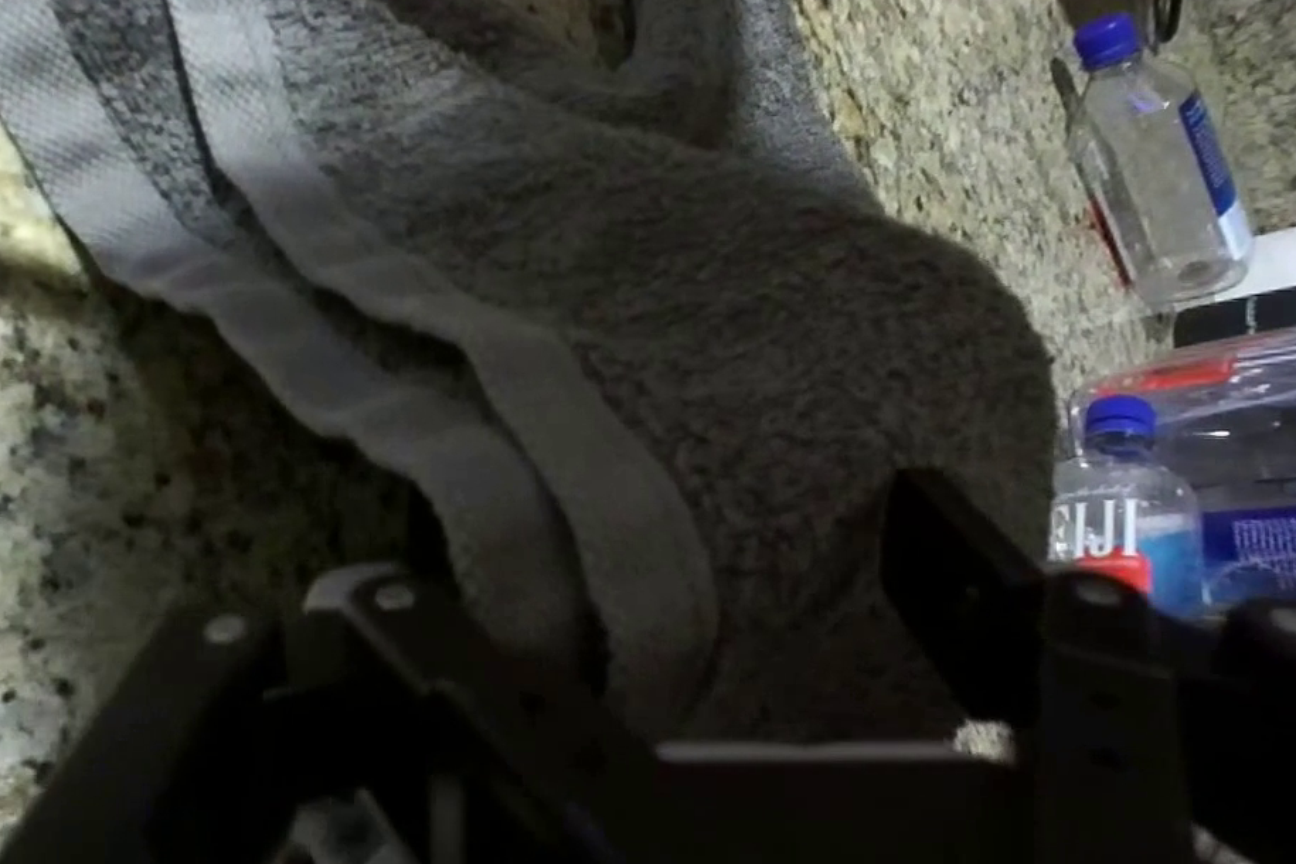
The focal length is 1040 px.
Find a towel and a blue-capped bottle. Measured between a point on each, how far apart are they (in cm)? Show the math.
Towel: at (550, 265), depth ≈ 18.1 cm
Blue-capped bottle: at (1147, 152), depth ≈ 61.3 cm
Offset across the image ≈ 39.7 cm
Depth offset = 61.3 - 18.1 = 43.2 cm
Distance = √(offset across the image² + depth offset²) = √(39.7² + 43.2²) = 58.7 cm
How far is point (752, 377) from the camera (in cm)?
16.1
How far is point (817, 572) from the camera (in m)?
0.154
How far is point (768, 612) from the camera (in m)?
0.151
